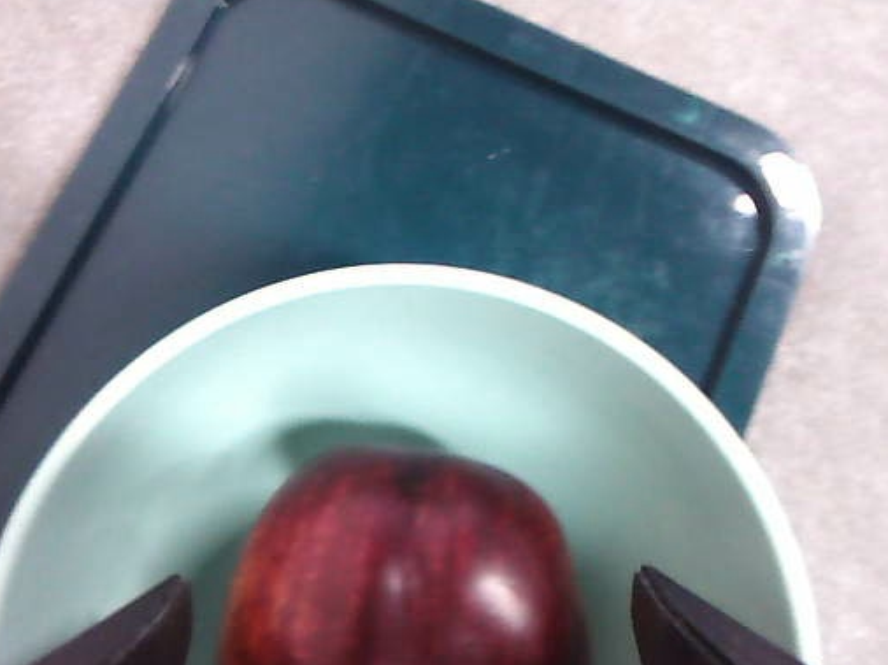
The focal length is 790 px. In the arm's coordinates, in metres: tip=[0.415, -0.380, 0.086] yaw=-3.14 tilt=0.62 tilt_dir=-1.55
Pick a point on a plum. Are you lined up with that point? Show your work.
Plum: pixel (404, 639)
Spot straight below the gripper: (421, 594)
Gap right in the image ≈ -0.003 m
Gap up in the image ≈ -0.007 m
Image right, in the arm's axes = (cos(yaw), sin(yaw)) = (cos(-3.14), sin(-3.14)) = (-1.000, -0.002)
Image up, in the arm's axes = (-sin(yaw), cos(yaw)) = (0.002, -1.000)
Move = gap right × image right + gap up × image up = -0.003 × (-1.000, -0.002) + (-0.007) × (0.002, -1.000) = (0.003, 0.007) m
New position = tip + move = (0.415, -0.380) + (0.003, 0.007) = (0.418, -0.373) m
Length of the move = √(0.003² + 0.007²) = 0.008 m
Lined up (within 0.02 m)? 0.008 < 0.02, so yes
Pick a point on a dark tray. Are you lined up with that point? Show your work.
Dark tray: pixel (418, 155)
Spot straight below the gripper: (421, 594)
Gap right in the image ≈ -0.001 m
Gap up in the image ≈ 0.106 m
Image right, in the arm's axes = (cos(yaw), sin(yaw)) = (cos(-3.14), sin(-3.14)) = (-1.000, -0.002)
Image up, in the arm's axes = (-sin(yaw), cos(yaw)) = (0.002, -1.000)
Move = gap right × image right + gap up × image up = -0.001 × (-1.000, -0.002) + 0.106 × (0.002, -1.000) = (0.001, -0.106) m
New position = tip + move = (0.415, -0.380) + (0.001, -0.106) = (0.416, -0.486) m
Length of the move = √(0.001² + (-0.106)²) = 0.106 m
Lined up (within 0.02 m)? 0.106 ≥ 0.02, so no
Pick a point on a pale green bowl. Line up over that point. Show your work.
Pale green bowl: pixel (629, 418)
Spot straight below the gripper: (421, 594)
Gap right in the image ≈ 0.037 m
Gap up in the image ≈ 0.030 m
Image right, in the arm's axes = (cos(yaw), sin(yaw)) = (cos(-3.14), sin(-3.14)) = (-1.000, -0.002)
Image up, in the arm's axes = (-sin(yaw), cos(yaw)) = (0.002, -1.000)
Move = gap right × image right + gap up × image up = 0.037 × (-1.000, -0.002) + 0.030 × (0.002, -1.000) = (-0.037, -0.030) m
New position = tip + move = (0.415, -0.380) + (-0.037, -0.030) = (0.378, -0.410) m
Length of the move = √((-0.037)² + (-0.030)²) = 0.048 m
Lined up to begin with (within 0.02 m)? 0.048 ≥ 0.02, so no
